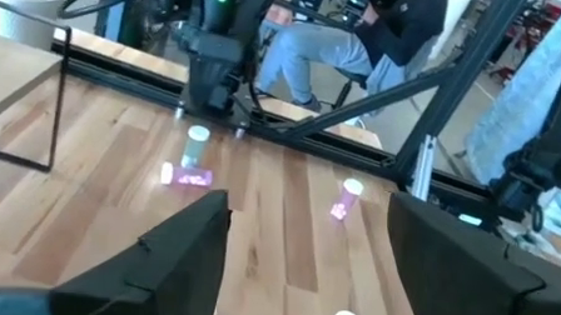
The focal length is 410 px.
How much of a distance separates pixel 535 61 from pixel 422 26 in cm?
157.7

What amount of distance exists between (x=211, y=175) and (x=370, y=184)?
0.996ft

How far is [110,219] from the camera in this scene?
0.452 meters

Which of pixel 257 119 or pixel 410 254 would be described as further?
pixel 257 119

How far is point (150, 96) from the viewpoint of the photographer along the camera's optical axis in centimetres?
68.2

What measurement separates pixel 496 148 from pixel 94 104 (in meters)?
3.045

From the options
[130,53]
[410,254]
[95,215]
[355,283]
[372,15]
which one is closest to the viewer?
[410,254]

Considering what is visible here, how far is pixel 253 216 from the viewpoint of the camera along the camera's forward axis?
0.544m

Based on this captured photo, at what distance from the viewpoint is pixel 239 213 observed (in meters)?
0.541

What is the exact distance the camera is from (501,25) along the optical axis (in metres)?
0.597

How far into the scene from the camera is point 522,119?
2.849 meters

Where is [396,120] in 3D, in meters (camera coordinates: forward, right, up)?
(2.972, 0.849, 0.273)

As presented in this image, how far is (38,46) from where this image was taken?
1.838 feet

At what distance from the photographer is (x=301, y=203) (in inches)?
23.99

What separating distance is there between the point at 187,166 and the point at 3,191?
8.53 inches

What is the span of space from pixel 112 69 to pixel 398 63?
5.258ft

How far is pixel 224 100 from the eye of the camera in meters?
0.689

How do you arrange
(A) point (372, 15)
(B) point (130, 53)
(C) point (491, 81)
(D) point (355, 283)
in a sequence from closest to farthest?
(D) point (355, 283)
(B) point (130, 53)
(A) point (372, 15)
(C) point (491, 81)

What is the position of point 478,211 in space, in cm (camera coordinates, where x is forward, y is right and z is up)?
(80.7, 39.4, -10.8)

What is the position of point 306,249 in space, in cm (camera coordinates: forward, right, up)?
(53.2, 3.3, -11.9)

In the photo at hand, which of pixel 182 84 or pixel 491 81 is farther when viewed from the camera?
pixel 491 81

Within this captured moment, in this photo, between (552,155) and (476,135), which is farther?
(476,135)

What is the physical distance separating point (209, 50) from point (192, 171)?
0.192m
